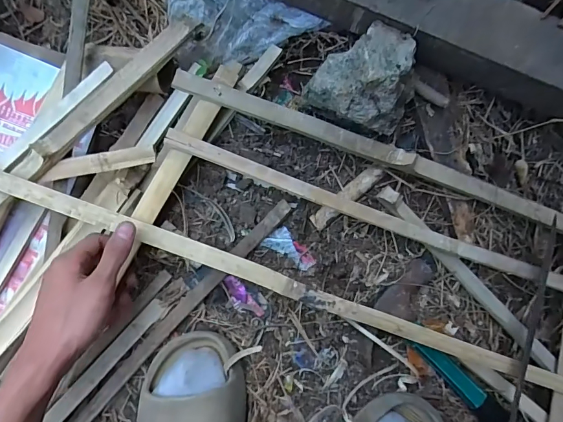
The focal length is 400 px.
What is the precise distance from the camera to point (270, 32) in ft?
1.469

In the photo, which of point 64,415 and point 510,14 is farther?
point 64,415

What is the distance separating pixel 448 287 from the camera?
0.460 metres

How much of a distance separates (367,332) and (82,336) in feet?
0.900

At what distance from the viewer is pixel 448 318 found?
0.453 meters

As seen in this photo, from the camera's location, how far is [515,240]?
0.473m

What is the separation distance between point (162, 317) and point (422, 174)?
333 millimetres

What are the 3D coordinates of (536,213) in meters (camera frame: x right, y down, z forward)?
(0.283, 0.003, 0.439)

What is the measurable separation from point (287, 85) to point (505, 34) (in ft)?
0.749

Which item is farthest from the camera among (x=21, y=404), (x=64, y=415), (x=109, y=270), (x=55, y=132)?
(x=64, y=415)

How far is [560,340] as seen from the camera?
45.7 centimetres

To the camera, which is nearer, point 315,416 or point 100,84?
point 100,84

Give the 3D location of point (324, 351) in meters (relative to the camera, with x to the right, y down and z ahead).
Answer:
(0.049, 0.159, 0.450)

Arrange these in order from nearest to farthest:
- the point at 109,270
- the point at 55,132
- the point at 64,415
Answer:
1. the point at 109,270
2. the point at 55,132
3. the point at 64,415

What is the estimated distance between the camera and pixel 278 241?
45.5 centimetres

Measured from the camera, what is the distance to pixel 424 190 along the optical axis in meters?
0.465

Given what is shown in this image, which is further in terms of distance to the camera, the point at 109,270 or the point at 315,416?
the point at 315,416

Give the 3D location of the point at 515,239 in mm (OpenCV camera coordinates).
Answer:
(279, 34, 473)

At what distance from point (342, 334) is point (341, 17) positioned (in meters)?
0.341

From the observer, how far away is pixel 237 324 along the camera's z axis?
1.488 ft

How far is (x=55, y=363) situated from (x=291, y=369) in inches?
9.36

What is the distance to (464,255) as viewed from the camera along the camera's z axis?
431 millimetres

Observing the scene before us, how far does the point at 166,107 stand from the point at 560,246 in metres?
0.493
